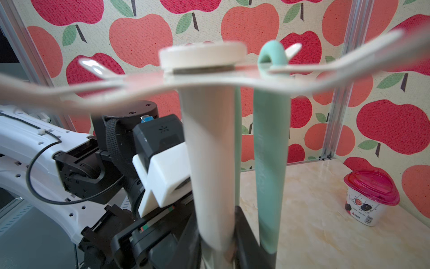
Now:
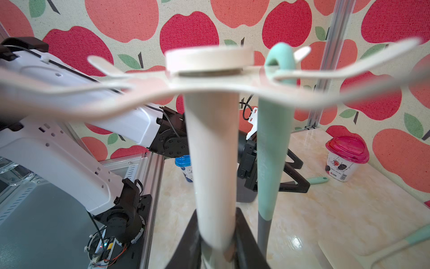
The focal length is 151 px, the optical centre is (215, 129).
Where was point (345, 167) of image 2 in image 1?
[369, 207]
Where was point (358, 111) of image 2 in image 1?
[380, 143]
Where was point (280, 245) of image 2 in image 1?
out of view
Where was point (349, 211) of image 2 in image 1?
[381, 267]
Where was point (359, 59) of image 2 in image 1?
[375, 88]
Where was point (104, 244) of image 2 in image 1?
out of view
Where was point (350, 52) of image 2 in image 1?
[365, 81]
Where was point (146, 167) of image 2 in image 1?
hidden
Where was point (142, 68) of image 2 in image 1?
hidden
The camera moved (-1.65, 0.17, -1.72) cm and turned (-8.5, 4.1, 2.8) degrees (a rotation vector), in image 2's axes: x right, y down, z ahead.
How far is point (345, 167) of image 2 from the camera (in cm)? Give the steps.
In image 1: (369, 207)
Lens distortion: small, but non-square pixels can throw off triangulation
Estimated depth ≈ 43.2 cm
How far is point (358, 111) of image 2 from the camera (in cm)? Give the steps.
In image 1: (380, 143)
Lens distortion: small
Corrected for the turn = (380, 143) rotated by (8.5, -4.1, -2.8) degrees = (358, 113)
Disparity in y = 113 − 111 = 2 px, too small to triangulate
Estimated depth ≈ 54.1 cm
